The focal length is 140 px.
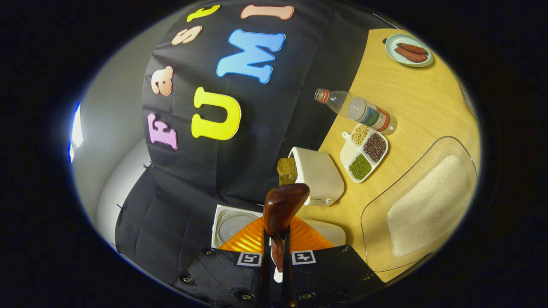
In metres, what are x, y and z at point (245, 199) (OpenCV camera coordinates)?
(-0.251, 0.412, 1.088)

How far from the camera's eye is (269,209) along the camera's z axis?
0.085 m

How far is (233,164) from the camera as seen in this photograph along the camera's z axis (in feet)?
2.911

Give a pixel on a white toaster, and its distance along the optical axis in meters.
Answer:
(319, 175), 0.399 meters

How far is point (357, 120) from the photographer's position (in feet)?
0.833

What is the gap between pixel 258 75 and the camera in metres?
0.546

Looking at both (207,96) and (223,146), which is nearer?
(207,96)

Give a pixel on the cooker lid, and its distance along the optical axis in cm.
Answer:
[233,226], 44.8 cm

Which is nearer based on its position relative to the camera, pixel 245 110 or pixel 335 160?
pixel 335 160

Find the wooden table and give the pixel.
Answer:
(411, 94)

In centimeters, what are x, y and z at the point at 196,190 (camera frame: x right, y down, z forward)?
(-70.7, 34.6, 105.1)

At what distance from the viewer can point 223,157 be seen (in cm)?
85.7

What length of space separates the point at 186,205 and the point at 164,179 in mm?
359

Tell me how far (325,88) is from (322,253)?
0.706m

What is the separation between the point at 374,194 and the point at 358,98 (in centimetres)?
27.8

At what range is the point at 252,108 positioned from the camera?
663 mm

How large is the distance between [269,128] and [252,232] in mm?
682

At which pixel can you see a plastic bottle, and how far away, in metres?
(357, 110), 0.231 metres

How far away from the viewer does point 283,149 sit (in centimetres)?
81.8

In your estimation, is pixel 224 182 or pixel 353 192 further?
pixel 224 182

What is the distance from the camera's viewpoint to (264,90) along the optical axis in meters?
0.601
